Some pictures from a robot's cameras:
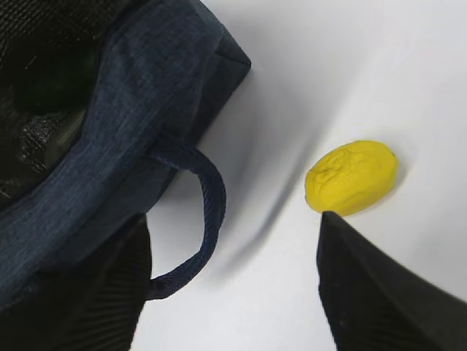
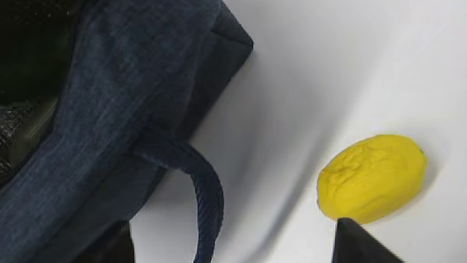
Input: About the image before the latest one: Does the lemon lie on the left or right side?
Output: right
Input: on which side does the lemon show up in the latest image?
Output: right
